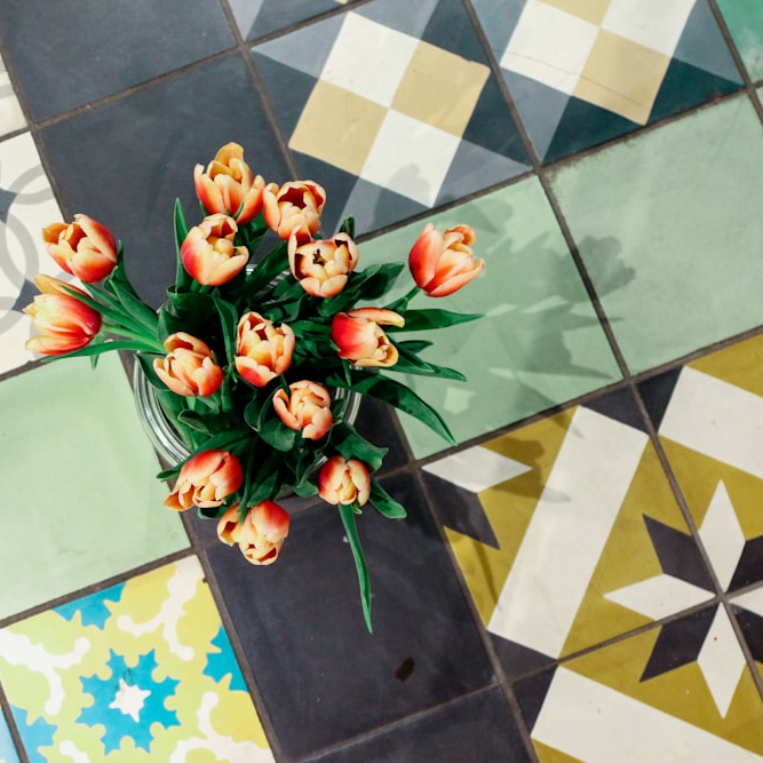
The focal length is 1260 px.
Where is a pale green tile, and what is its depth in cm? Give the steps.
Pixel: (515, 324)
Edge pixels: (503, 424), (510, 187)
Size in pixels = √((510 - 503)² + (424 - 187)²) = 237 px
Physical size ≈ 22.7 cm
Distance from the camera = focal length · physical size / size in pixels = 1260 · 22.7 / 237 = 120.7 cm
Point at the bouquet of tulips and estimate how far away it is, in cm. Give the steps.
Pixel: (262, 349)
Edge pixels: (49, 225), (451, 442)
Size in pixels = √((451 - 49)² + (442 - 225)²) = 457 px
Physical size ≈ 31.6 cm
Distance from the camera = focal length · physical size / size in pixels = 1260 · 31.6 / 457 = 87.1 cm
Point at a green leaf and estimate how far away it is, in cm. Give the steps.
Pixel: (358, 561)
Edge pixels: (347, 505), (373, 632)
Size in pixels = √((373 - 347)² + (632 - 505)²) = 130 px
Physical size ≈ 9.6 cm
Distance from the camera = focal length · physical size / size in pixels = 1260 · 9.6 / 130 = 93.0 cm
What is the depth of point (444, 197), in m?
1.220
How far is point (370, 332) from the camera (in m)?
0.830
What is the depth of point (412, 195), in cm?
122.0
